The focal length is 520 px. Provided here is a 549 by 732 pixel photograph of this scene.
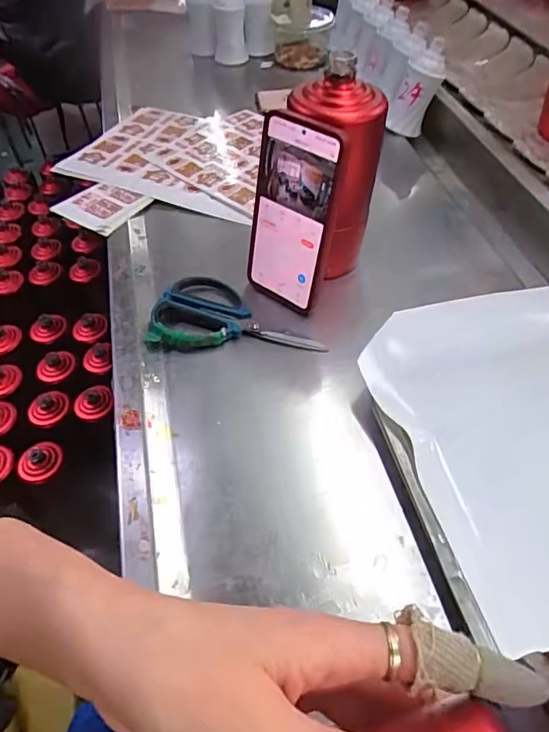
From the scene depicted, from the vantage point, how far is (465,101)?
76.6cm

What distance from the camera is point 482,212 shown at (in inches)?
25.21

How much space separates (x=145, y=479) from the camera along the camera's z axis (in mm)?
389

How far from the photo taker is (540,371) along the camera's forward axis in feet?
1.421

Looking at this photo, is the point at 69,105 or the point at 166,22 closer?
the point at 166,22

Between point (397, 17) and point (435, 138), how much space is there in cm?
22.9

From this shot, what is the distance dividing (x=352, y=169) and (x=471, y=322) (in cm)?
16.7

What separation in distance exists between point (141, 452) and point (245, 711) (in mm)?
256

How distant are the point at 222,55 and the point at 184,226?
614 millimetres

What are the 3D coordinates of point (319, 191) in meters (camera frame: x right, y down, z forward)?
(0.037, -0.145, 0.431)

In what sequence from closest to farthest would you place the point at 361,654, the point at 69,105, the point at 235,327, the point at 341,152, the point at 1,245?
the point at 361,654 → the point at 341,152 → the point at 235,327 → the point at 1,245 → the point at 69,105

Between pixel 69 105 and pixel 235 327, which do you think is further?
pixel 69 105

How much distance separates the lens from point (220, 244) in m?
0.638

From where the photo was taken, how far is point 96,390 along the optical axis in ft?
3.179

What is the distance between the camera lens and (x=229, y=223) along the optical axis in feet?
2.027

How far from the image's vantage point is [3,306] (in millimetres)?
1215

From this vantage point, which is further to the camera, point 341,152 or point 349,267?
point 349,267

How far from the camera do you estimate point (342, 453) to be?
1.338 ft

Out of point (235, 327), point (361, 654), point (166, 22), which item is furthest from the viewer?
point (166, 22)

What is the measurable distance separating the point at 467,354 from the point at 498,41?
83.1 cm

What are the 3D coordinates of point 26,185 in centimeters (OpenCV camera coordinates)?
(-68.2, -49.5, 142.6)

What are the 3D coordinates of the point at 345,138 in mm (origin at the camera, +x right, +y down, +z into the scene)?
(55, -176, 402)

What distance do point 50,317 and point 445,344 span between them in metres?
0.894
